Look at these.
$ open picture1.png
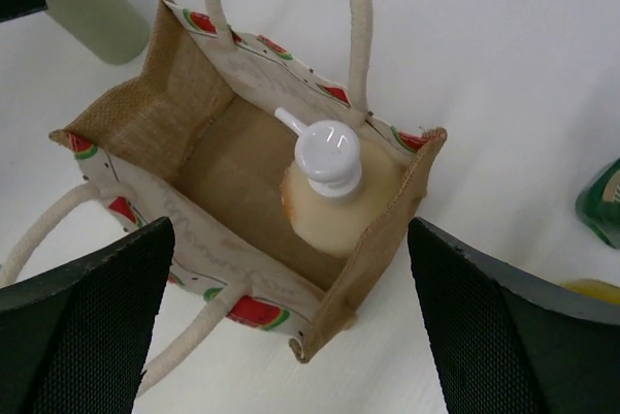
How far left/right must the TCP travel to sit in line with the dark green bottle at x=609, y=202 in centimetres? right: 22.1
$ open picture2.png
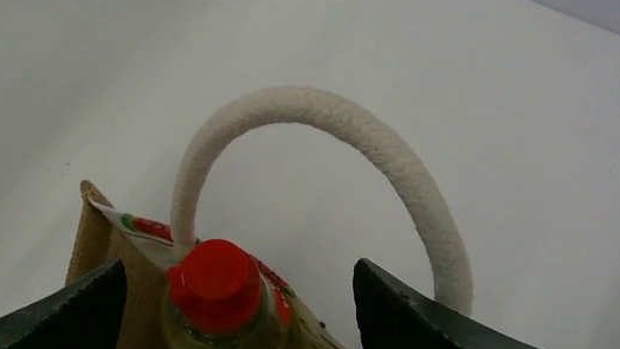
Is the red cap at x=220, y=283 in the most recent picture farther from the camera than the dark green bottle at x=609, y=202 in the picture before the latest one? Nope.
